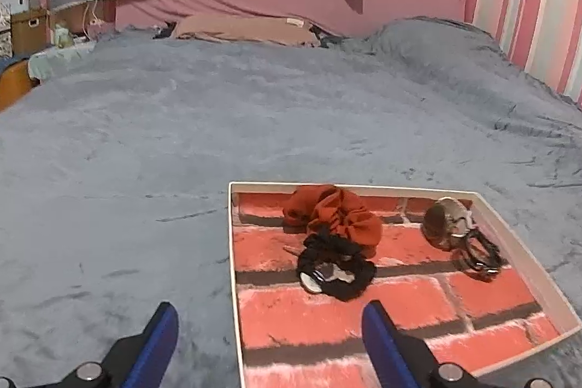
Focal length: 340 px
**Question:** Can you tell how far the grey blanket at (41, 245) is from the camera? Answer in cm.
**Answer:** 28.6 centimeters

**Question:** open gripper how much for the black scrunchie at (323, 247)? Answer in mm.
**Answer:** 64 millimeters

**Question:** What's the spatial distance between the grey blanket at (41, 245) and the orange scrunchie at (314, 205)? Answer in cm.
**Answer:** 27.8 centimeters

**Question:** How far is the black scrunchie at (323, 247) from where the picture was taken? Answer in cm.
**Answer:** 29.1 centimeters

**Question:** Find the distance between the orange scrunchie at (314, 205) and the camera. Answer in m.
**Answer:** 0.310 meters

